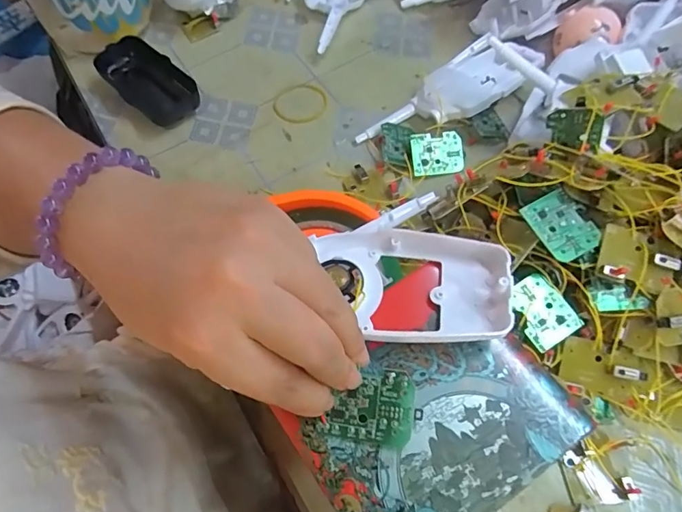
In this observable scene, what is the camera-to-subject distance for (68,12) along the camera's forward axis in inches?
15.86

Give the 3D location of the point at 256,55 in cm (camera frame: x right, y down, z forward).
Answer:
(-8.5, -19.6, 45.0)

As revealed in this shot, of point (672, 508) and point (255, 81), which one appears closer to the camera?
point (672, 508)

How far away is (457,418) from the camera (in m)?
0.204

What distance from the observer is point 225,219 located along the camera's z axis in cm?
15.9

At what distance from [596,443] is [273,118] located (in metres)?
0.347

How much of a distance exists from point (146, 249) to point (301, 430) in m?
0.107

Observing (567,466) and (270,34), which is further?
(270,34)

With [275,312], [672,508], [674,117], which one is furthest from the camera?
[674,117]

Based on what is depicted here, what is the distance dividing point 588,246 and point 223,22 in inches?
15.76

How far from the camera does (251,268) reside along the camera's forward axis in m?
0.149

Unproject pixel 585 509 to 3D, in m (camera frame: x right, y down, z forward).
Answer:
(0.142, 0.149, 0.265)

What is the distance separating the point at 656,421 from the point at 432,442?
184 millimetres

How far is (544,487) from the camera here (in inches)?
10.80

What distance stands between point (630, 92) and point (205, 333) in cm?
33.5

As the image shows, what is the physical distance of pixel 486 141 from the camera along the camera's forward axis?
15.51 inches

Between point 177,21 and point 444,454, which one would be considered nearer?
point 444,454

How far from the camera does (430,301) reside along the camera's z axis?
0.228 meters

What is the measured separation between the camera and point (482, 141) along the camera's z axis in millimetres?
394

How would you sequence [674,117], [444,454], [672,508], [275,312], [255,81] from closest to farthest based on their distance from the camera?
1. [275,312]
2. [444,454]
3. [672,508]
4. [674,117]
5. [255,81]

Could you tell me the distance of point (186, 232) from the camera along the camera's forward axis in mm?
155

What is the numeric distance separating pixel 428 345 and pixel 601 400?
14.3 cm

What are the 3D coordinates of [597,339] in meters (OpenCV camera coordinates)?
(0.158, 0.053, 0.289)
